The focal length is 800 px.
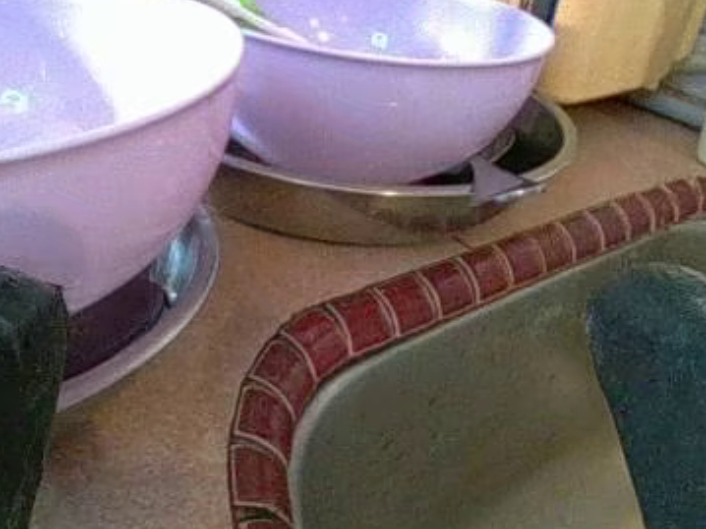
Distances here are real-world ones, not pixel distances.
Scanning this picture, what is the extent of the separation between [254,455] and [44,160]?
9.0 centimetres

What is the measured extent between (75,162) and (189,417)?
7.9cm

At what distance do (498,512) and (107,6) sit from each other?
10.20 inches

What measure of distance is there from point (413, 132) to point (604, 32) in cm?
15.1

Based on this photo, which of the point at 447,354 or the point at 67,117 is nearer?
the point at 67,117

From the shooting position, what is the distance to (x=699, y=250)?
36.3 cm

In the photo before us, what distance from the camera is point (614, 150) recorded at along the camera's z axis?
0.386m

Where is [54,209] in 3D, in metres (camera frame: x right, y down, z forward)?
(-0.052, -0.010, 0.132)

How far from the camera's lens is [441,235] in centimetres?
27.7

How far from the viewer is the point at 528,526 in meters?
0.364

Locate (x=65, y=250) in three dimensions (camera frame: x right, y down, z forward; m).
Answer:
(-0.053, -0.003, 0.140)

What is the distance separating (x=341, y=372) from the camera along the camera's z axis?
0.768 ft

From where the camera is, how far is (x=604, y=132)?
402 millimetres

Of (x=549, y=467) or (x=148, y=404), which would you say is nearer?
(x=148, y=404)

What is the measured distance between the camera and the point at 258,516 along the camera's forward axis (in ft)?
0.555

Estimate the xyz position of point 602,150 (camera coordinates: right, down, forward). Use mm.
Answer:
(116, -54, 383)

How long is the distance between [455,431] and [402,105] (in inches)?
4.78

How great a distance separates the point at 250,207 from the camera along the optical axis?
26.5cm

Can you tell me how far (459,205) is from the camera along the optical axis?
0.256 meters

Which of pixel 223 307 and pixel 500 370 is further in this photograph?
pixel 500 370

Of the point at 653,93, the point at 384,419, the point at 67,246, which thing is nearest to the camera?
the point at 67,246

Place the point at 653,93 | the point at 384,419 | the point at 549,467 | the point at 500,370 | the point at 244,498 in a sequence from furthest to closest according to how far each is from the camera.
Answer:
the point at 653,93
the point at 549,467
the point at 500,370
the point at 384,419
the point at 244,498
